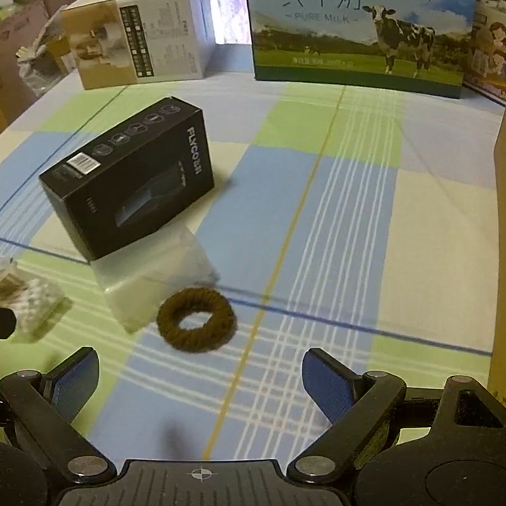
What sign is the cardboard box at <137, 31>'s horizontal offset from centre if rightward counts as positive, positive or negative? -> negative
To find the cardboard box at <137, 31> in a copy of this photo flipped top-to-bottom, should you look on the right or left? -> left
